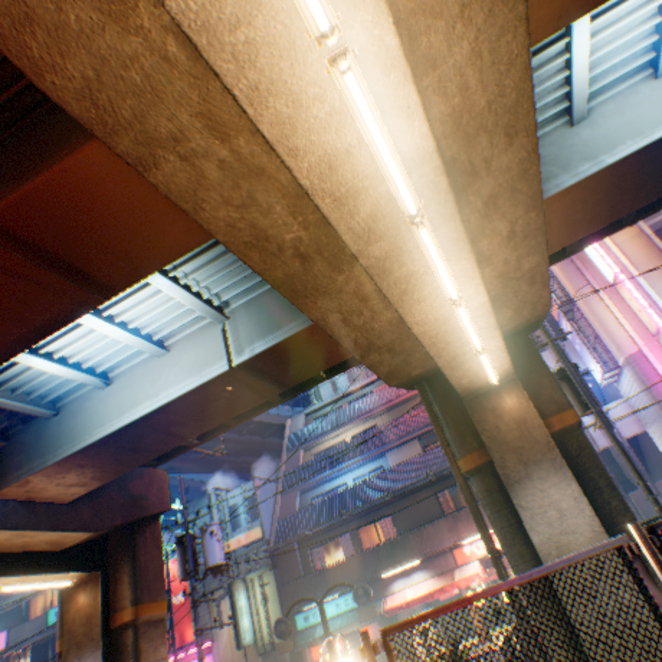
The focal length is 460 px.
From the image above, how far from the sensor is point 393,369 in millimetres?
10941

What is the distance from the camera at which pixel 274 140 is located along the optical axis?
4400 mm

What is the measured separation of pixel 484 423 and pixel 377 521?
16.6 meters

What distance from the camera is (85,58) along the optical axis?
3.99m

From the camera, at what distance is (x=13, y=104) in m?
6.42

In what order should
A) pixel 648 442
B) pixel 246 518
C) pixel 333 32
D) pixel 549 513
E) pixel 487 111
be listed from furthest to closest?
pixel 246 518 → pixel 648 442 → pixel 549 513 → pixel 487 111 → pixel 333 32

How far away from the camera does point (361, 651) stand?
4.20 metres

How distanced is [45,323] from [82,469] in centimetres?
628

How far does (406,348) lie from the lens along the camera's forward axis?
1026 centimetres

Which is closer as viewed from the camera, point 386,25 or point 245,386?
point 386,25

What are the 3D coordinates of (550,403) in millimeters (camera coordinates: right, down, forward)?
(5640, 1851, 11544)

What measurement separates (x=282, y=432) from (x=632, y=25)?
183ft

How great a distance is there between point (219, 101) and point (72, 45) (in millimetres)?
1254

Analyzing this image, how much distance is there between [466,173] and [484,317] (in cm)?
328

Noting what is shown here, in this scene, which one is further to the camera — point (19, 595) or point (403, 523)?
point (19, 595)

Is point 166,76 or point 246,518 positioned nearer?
point 166,76

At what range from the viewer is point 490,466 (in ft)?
38.3

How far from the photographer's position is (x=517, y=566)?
1068 centimetres

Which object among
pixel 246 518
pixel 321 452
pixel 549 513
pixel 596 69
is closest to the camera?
pixel 596 69

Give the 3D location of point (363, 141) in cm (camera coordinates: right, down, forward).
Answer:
(34, -197, 468)

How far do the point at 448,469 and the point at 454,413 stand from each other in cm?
1264

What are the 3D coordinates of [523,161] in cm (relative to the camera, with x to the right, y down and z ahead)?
(280, -246, 643)

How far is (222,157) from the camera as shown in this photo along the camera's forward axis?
5.11m
